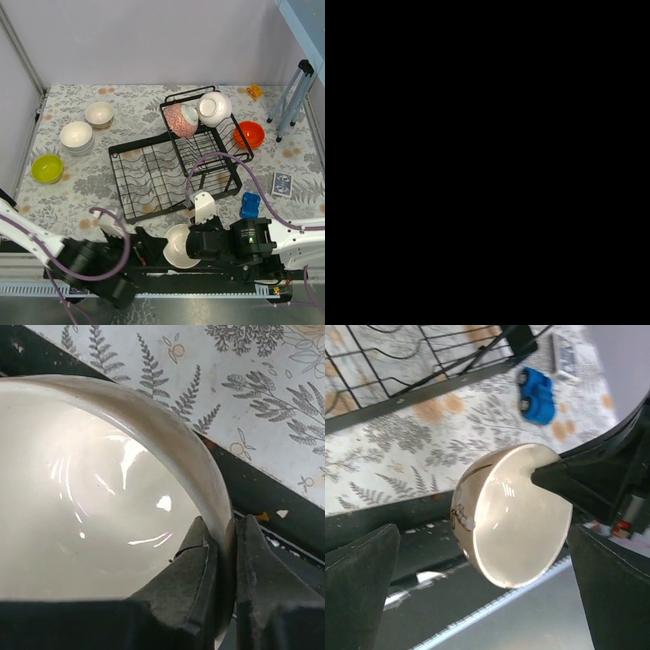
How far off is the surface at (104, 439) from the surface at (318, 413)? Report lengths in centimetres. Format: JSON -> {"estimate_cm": 15.4}
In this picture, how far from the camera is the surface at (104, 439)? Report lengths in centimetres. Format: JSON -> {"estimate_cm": 17.0}
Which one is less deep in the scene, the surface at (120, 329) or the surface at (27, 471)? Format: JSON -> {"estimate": "surface at (27, 471)"}
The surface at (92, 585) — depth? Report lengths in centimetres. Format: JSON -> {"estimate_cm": 18.5}
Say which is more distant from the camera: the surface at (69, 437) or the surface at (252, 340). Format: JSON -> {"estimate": "surface at (252, 340)"}
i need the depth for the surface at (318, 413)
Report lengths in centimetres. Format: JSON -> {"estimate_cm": 26.0}
